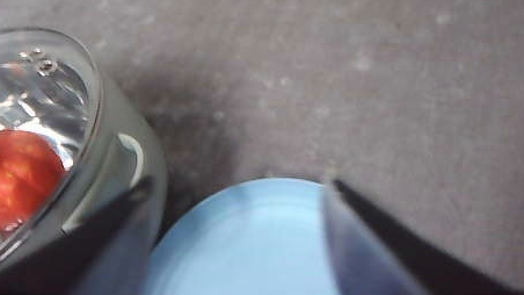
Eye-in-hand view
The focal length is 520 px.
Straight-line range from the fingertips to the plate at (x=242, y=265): 286 millimetres.
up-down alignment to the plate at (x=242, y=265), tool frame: 197 millimetres down.
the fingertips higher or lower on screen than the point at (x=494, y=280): Higher.
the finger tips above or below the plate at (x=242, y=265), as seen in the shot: Above.
